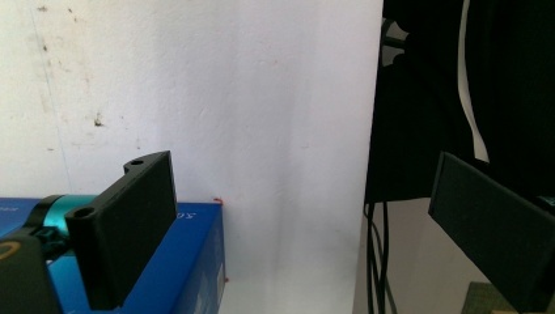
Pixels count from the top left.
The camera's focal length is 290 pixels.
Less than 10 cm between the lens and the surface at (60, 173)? no
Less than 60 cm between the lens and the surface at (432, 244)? no
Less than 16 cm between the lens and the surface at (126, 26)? no
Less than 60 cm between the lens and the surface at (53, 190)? yes
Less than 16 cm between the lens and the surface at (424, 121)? no
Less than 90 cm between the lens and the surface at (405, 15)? yes
